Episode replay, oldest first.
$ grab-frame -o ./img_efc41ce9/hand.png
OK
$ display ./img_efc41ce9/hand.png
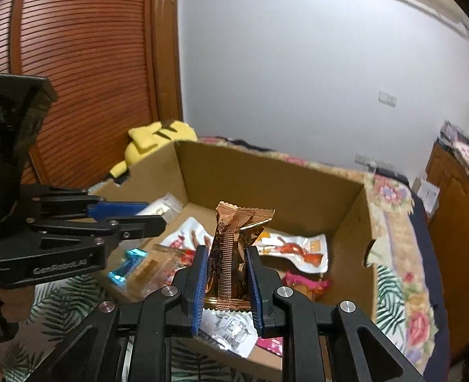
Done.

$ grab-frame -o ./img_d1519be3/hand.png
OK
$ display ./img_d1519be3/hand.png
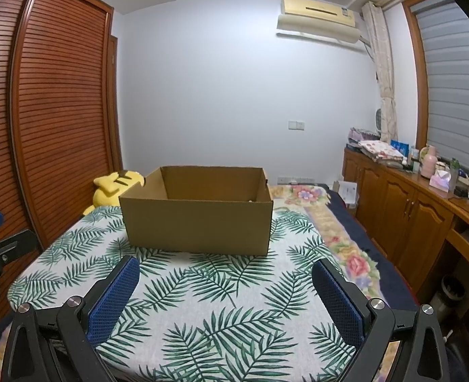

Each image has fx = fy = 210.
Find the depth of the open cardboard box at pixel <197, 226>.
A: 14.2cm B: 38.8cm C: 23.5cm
B

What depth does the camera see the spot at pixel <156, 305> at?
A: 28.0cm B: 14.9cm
A

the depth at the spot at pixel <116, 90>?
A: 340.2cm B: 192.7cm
B

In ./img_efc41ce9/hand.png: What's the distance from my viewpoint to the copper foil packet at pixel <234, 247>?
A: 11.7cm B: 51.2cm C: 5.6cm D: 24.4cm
A

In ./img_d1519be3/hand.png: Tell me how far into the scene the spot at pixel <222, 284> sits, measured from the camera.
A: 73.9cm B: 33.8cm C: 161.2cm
B

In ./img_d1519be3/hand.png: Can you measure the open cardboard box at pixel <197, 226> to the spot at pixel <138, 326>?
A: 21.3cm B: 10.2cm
A

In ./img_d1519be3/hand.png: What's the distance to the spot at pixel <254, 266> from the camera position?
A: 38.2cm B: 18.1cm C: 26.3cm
A

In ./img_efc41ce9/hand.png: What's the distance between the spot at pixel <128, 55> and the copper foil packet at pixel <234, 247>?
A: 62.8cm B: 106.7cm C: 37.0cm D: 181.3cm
B

